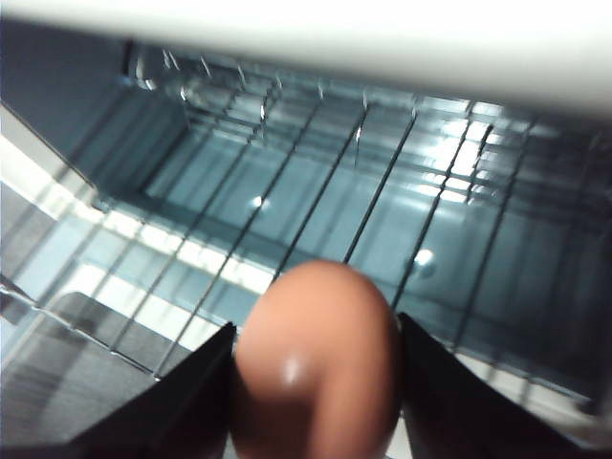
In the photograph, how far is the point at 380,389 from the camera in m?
0.094

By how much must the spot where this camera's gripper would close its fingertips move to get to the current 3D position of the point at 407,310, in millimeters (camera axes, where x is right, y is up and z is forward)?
(44, -10, 83)

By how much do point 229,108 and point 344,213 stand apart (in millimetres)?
110

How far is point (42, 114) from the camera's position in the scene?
21.3 cm

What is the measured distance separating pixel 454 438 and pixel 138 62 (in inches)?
10.04

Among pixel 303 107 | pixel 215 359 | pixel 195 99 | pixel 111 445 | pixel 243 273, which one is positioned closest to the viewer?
pixel 111 445

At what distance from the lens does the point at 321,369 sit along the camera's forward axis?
0.092m

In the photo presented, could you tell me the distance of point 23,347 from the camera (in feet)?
0.875

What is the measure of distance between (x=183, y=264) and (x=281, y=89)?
0.120m

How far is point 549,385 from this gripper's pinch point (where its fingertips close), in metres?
0.102

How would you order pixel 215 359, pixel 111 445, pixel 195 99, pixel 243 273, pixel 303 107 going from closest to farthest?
1. pixel 111 445
2. pixel 215 359
3. pixel 243 273
4. pixel 303 107
5. pixel 195 99

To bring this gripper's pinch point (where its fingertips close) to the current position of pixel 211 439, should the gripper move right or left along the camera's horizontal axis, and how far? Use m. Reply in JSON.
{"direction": "left", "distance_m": 0.023}

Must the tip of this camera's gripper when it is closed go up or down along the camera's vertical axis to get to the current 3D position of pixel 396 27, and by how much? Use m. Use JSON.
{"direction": "up", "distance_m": 0.064}

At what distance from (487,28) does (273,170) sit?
0.688ft

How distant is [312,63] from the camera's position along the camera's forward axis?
87mm

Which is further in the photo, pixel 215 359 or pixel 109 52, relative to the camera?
pixel 109 52

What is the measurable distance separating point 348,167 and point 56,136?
0.517 ft

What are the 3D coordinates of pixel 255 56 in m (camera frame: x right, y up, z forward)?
(-0.012, 0.037, 0.093)

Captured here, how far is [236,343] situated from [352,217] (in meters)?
0.147

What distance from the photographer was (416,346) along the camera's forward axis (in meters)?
0.100

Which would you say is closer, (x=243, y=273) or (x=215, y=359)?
(x=215, y=359)

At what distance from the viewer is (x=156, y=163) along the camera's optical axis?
0.927 ft

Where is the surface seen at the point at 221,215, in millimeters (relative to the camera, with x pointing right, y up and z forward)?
(-56, 8, 261)

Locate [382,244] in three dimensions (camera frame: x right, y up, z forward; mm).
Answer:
(36, -9, 229)

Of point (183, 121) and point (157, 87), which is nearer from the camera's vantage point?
point (157, 87)

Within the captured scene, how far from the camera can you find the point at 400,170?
0.813 ft

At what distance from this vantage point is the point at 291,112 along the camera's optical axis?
10.51 inches
